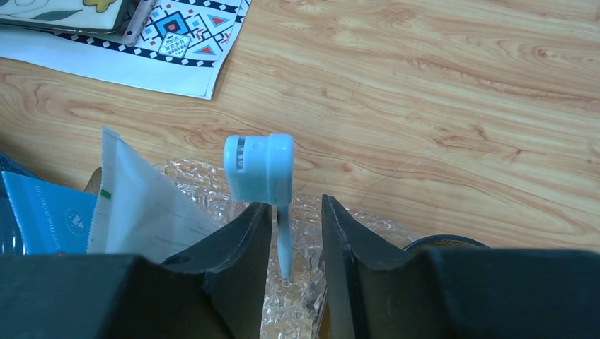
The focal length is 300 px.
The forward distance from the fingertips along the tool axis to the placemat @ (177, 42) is twenty-three centimetres.
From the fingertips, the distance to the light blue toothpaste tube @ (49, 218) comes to ten centimetres.
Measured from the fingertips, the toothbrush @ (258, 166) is six centimetres away.
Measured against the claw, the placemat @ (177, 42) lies left.
